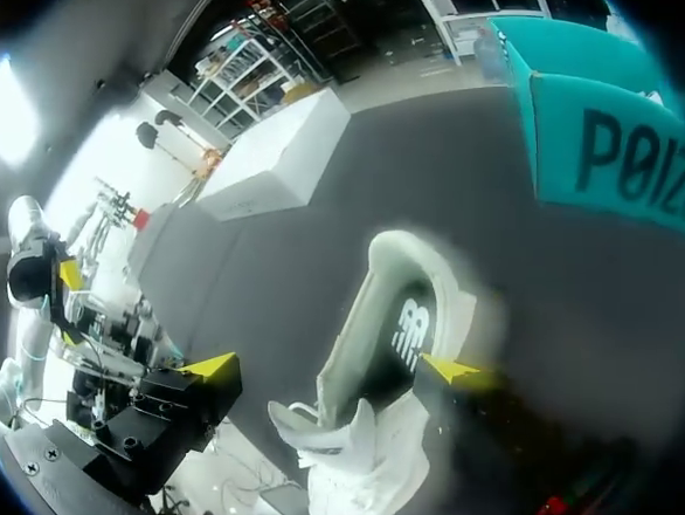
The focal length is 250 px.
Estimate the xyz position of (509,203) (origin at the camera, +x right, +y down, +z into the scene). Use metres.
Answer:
(0.197, -0.066, 0.239)

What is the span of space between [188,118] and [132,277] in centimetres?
317.4

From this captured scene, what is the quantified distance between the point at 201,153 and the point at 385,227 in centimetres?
503.3

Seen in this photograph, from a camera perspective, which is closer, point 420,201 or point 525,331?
point 525,331

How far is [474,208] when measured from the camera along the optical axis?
10.35 inches

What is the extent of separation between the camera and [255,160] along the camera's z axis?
44.9 centimetres

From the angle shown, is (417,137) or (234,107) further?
(234,107)

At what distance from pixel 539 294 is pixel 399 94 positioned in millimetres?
2541

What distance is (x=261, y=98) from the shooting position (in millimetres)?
3274

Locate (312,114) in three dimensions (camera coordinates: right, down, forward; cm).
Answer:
(-5.8, -29.3, 44.1)

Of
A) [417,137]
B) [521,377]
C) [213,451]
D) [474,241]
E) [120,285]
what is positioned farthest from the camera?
[120,285]

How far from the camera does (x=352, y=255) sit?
13.01 inches

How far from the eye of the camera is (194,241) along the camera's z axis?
734mm

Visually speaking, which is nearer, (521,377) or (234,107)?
(521,377)

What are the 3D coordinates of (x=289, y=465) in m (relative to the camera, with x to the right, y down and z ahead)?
(-0.063, 0.258, 0.222)

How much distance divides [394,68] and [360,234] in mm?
3267

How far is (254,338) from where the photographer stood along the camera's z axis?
35.8 centimetres

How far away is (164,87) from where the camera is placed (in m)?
3.027

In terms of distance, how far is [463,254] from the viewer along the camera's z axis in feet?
0.808

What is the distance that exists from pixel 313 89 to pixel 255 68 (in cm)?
97.9

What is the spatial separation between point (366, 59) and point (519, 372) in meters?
4.633

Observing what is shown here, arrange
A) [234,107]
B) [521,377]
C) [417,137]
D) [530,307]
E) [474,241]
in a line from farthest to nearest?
[234,107], [417,137], [474,241], [530,307], [521,377]

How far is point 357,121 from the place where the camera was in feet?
1.679
